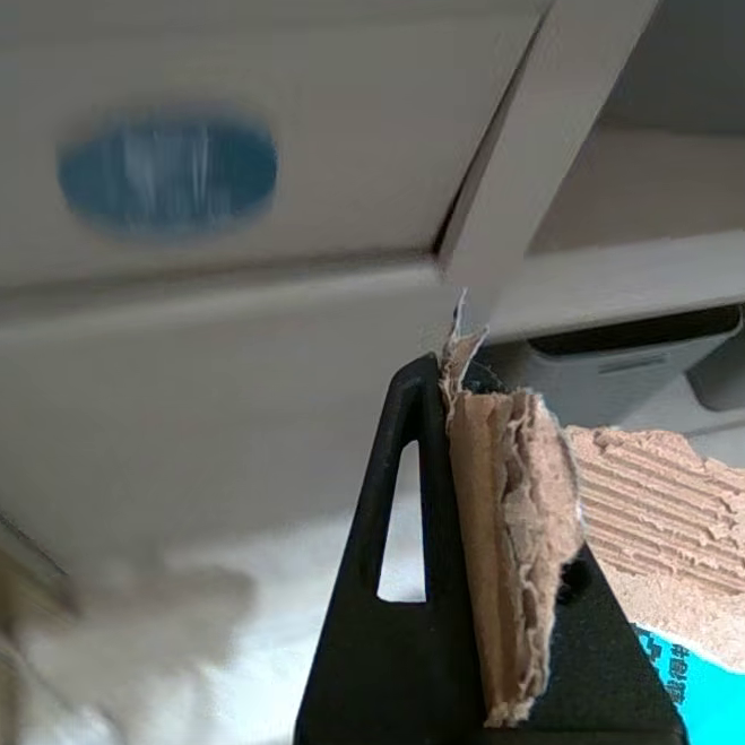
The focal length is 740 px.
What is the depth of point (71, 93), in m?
0.27
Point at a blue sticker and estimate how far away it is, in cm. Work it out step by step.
Location: (167, 175)
Edges: (59, 179), (276, 173)
Apparent size = √((276 - 59)² + (179 - 173)²) = 217 px
Actual size ≈ 9.7 cm
Distance = focal length · actual size / apparent size = 740 · 9.7 / 217 = 33.1 cm
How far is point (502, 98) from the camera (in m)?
0.34
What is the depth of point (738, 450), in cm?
109.0
